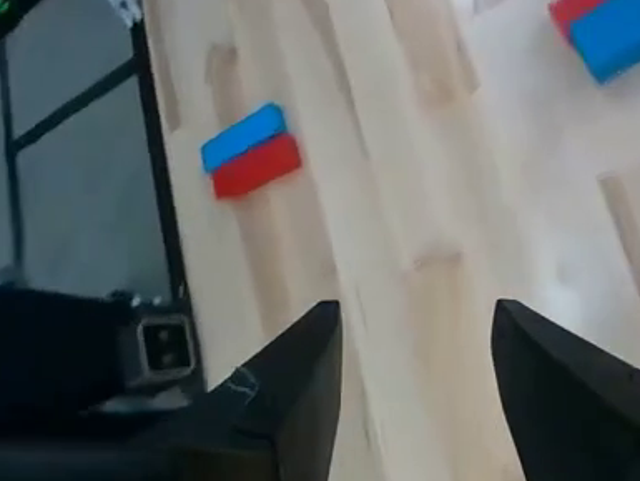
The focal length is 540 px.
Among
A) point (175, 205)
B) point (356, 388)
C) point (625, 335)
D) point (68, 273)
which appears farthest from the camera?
point (68, 273)

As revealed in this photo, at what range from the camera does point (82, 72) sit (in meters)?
2.065

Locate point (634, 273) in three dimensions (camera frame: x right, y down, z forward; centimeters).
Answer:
(16.8, 1.8, 27.1)

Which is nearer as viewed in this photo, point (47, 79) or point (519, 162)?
point (519, 162)

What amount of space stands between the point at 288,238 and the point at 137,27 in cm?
28.0

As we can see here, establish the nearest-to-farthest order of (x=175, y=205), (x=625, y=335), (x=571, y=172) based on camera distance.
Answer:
(x=625, y=335) → (x=571, y=172) → (x=175, y=205)

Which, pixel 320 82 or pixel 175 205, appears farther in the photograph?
pixel 175 205

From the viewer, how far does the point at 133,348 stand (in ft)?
1.325

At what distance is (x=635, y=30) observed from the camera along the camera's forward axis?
0.837 ft

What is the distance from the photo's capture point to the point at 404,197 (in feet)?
1.159

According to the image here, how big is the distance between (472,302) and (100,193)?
1.815m

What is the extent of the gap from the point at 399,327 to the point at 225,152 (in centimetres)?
19.3

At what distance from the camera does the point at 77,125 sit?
2049 millimetres

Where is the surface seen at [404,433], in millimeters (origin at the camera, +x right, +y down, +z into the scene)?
(54, 122, 339)

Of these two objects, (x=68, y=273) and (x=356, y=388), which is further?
(x=68, y=273)

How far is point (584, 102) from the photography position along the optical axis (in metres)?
0.293

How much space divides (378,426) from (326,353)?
29.0 cm

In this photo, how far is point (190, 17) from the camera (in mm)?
489

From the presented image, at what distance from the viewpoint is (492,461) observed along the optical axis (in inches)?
12.04

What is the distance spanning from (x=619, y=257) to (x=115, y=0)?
0.490m

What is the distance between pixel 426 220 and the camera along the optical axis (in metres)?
0.343

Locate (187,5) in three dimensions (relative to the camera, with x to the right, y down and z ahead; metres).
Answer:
(-0.117, -0.209, 0.492)

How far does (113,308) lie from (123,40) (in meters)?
0.266
